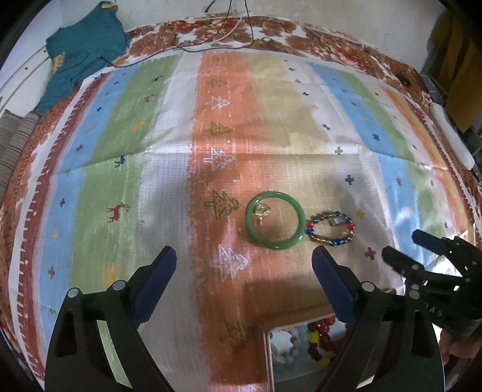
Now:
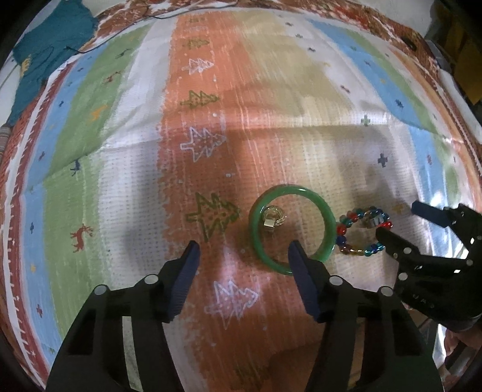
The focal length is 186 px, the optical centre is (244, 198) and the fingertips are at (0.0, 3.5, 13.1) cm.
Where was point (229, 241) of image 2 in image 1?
[231, 221]
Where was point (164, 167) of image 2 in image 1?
[191, 171]
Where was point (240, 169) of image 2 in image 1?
[243, 178]
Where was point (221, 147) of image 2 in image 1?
[231, 163]
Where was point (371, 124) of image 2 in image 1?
[343, 153]
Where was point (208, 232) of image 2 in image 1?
[218, 214]
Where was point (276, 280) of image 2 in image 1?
[261, 253]
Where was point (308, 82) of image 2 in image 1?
[297, 122]
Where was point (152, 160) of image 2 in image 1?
[183, 165]
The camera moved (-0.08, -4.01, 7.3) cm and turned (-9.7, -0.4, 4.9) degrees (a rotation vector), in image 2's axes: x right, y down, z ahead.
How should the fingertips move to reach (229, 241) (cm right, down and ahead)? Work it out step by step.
Match in image 1: (231, 221)
Lens distortion: small
Without the rotation = (231, 221) rotated by (9.7, 0.4, -4.9) degrees = (233, 190)
Parallax in y = 190 − 241 = -51 px
Pixels from centre = 190 − 198 = -8 px
Depth = (focal length × move down − pixels from centre × move ahead) / parallax = (186 × (-4.01) − (-8) × 7.3) / (-51) = (-745.86 − (-58.4)) / (-51) = -687.46 / (-51) = 13.5 cm
Right of the camera = (x − centre x) × depth / focal length = (229 − 244) × 13.5 / 186 = -1.1 cm
Down from the camera = (y − centre y) × depth / focal length = (241 − 198) × 13.5 / 186 = 3.1 cm
Offset = (right, down, depth) − fingertips = (-1.1, 3.1, 13.5) − (0.0, 3.5, 13.1) = (-1.1, -0.4, 0.4) cm
Between the fingers? maybe
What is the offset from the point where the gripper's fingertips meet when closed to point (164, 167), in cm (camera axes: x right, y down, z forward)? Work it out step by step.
Match in image 1: (191, 171)
Lens distortion: small
Without the rotation = (191, 171) rotated by (9.7, 0.4, -4.9) degrees = (187, 143)
Parallax in y = 143 − 167 = -24 px
Pixels from centre = 143 − 198 = -55 px
Depth = (focal length × move down − pixels from centre × move ahead) / parallax = (186 × (-4.01) − (-55) × 7.3) / (-24) = (-745.86 − (-401.5)) / (-24) = -344.36 / (-24) = 14.3 cm
Right of the camera ≈ -6.7 cm
Down from the camera ≈ -2.6 cm
Offset = (right, down, depth) − fingertips = (-6.7, -2.6, 14.3) − (0.0, 3.5, 13.1) = (-6.7, -6.1, 1.2) cm
Between the fingers? no
